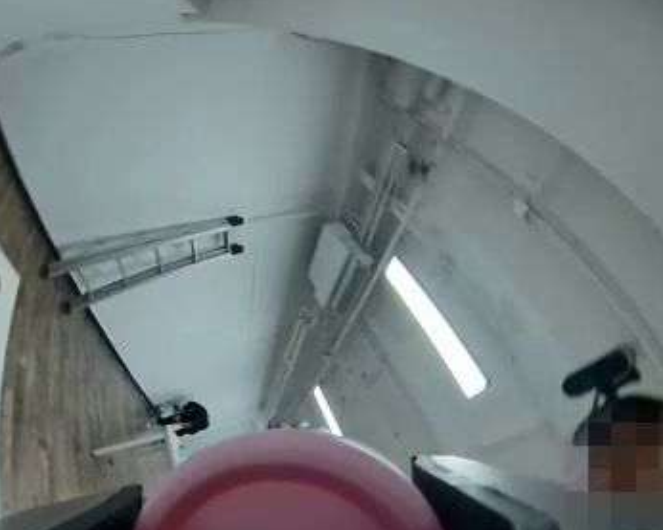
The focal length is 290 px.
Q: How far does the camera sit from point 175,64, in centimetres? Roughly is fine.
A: 176 centimetres or so.
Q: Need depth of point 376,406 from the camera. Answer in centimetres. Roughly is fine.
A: Around 397 centimetres.
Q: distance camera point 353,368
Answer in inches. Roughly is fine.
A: 172 inches from the camera.
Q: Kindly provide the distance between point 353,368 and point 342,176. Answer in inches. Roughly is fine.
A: They're about 110 inches apart.
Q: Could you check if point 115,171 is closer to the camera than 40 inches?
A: No.
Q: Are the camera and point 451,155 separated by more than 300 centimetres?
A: No.
